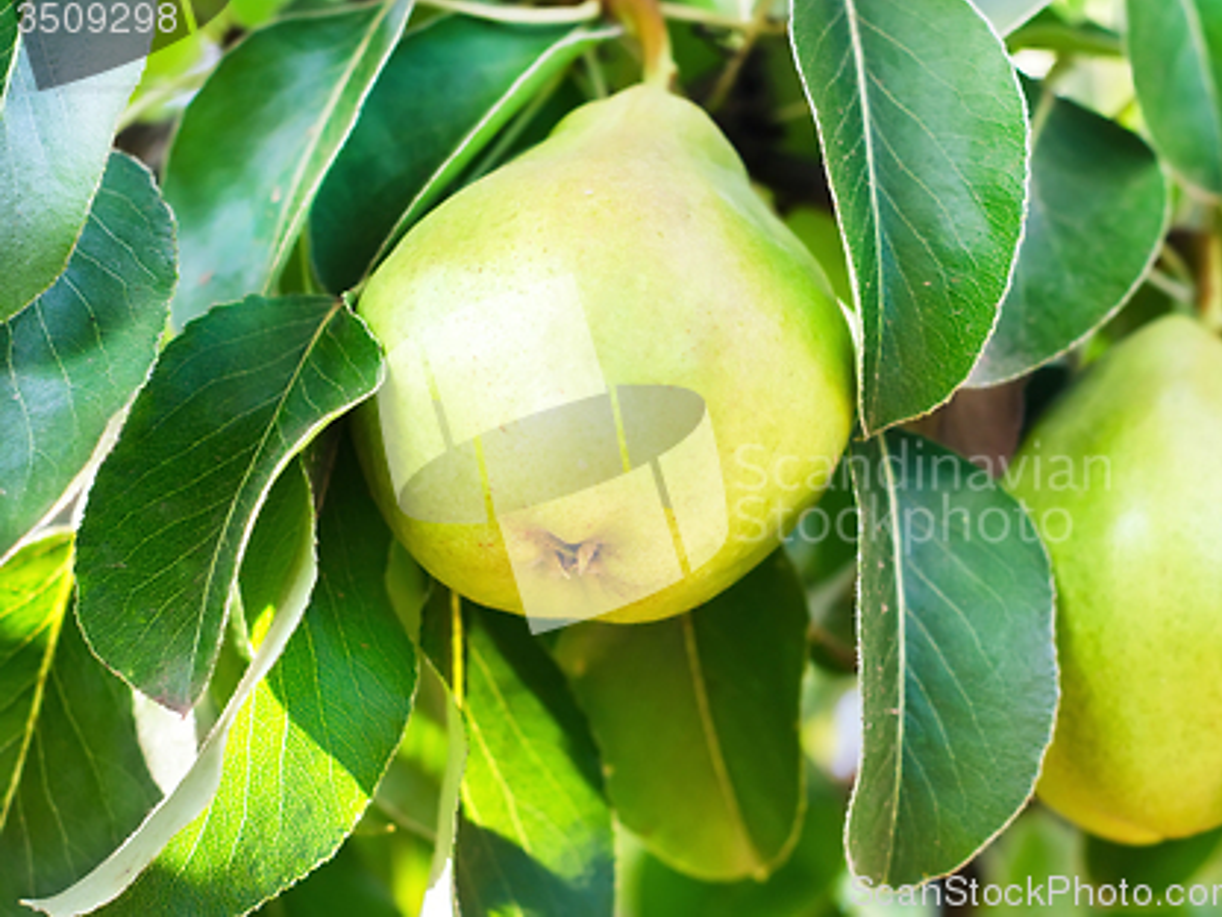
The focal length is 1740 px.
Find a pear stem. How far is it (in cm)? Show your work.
Location: (1211, 280)
Edges: (1211, 230), (1214, 330)
Size in pixels = sqrt((1214 - 1211)^2 + (330 - 230)^2) = 100 px
Real size: about 2.0 cm
Distance from the camera = focal length * real size / size in pixels = 1740 * 2.0 / 100 = 34.8 cm
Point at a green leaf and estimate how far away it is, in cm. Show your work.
Location: (947, 662)
Edges: (941, 874), (947, 451)
Size in pixels = sqrt((947 - 941)^2 + (874 - 451)^2) = 423 px
Real size: about 6.7 cm
Distance from the camera = focal length * real size / size in pixels = 1740 * 6.7 / 423 = 27.6 cm
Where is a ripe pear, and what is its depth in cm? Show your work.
Location: (606, 374)
Edges: (506, 603), (712, 121)
Size in pixels = sqrt((712 - 506)^2 + (603 - 121)^2) = 524 px
Real size: about 7.3 cm
Distance from the camera = focal length * real size / size in pixels = 1740 * 7.3 / 524 = 24.2 cm
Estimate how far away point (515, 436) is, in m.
0.233
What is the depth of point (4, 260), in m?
0.233
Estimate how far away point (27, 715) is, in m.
0.278
